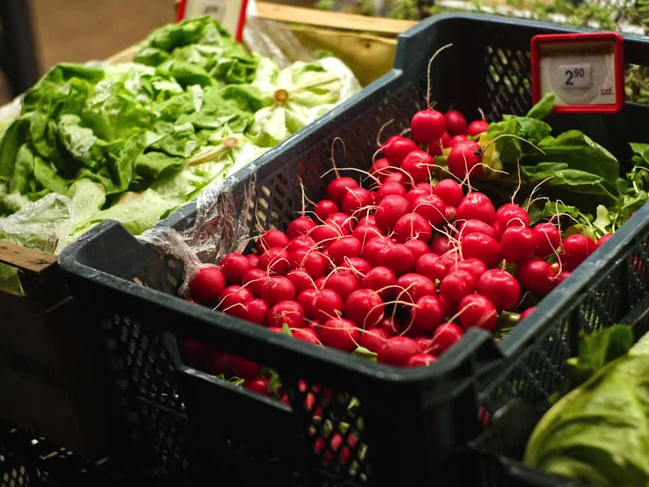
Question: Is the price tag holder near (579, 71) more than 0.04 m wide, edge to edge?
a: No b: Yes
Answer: b

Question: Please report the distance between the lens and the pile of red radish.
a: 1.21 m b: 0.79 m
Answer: a

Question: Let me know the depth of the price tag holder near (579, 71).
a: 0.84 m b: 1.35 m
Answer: b

